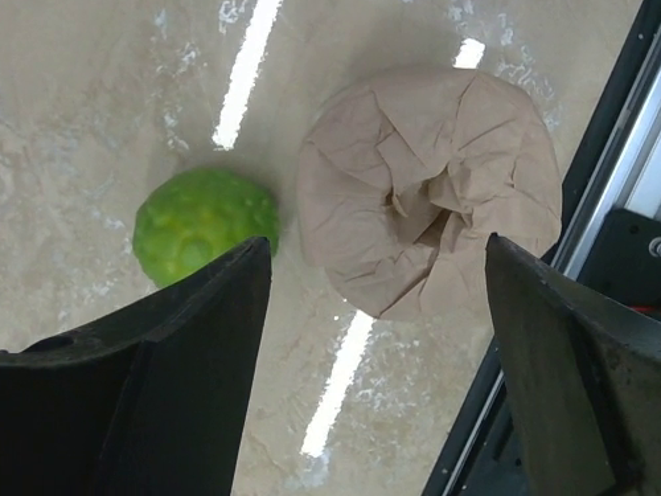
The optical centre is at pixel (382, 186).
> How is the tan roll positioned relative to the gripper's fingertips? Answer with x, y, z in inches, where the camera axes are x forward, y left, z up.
(2.3, -0.8, 0.7)
